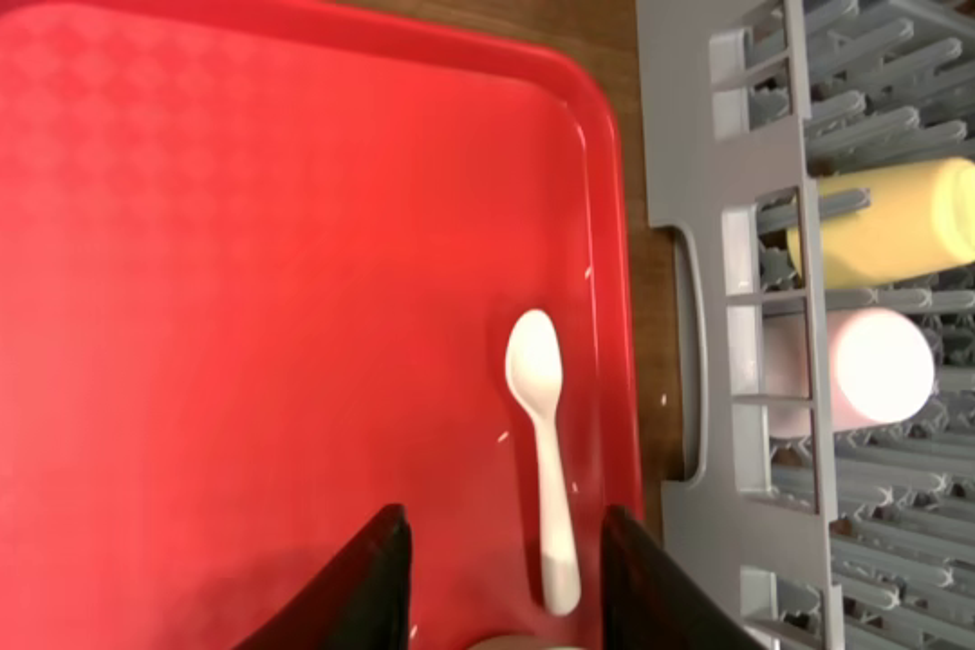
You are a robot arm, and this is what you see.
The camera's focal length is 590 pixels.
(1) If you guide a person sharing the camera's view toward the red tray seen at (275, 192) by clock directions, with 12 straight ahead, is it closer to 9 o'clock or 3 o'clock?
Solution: 9 o'clock
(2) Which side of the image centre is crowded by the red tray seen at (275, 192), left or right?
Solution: Left
